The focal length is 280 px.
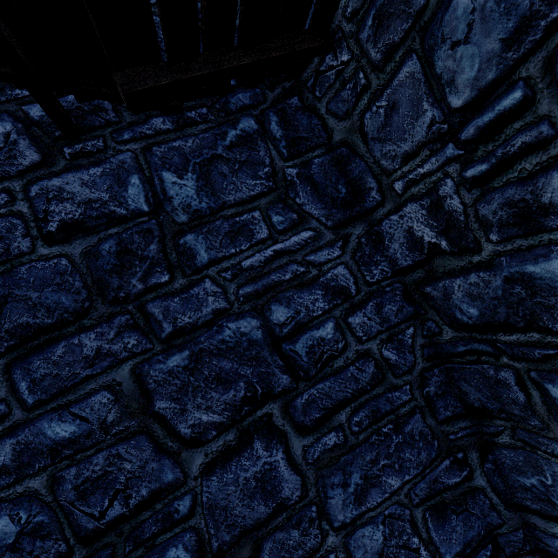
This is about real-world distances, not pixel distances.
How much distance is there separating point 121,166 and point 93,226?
578 millimetres

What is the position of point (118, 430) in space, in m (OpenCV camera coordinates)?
(-1.22, 1.15, 2.12)

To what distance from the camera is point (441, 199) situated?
6.75ft

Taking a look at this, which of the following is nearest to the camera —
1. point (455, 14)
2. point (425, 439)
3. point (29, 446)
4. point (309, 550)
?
point (455, 14)

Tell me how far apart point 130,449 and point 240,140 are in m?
2.79

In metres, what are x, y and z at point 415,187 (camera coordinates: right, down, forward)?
(1.09, -0.73, 2.22)

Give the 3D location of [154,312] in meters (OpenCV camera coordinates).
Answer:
(-1.02, 0.28, 2.29)

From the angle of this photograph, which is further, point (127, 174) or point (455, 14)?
point (127, 174)

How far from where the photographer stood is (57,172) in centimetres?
229

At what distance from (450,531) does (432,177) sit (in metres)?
3.14

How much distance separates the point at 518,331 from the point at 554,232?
79cm

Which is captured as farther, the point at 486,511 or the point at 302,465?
the point at 486,511

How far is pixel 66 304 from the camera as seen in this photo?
85.4 inches

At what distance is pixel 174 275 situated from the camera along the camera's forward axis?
2371 millimetres

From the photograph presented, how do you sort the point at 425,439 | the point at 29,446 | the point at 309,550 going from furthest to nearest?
the point at 425,439
the point at 309,550
the point at 29,446

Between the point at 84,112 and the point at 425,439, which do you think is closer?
the point at 84,112

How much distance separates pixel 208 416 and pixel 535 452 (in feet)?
8.85

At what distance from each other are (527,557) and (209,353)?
3523mm

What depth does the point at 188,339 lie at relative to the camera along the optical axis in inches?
91.4

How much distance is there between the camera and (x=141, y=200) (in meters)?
2.40

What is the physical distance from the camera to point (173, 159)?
2.52m

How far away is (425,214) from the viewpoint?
7.38ft

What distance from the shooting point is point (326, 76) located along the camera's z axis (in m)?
2.54
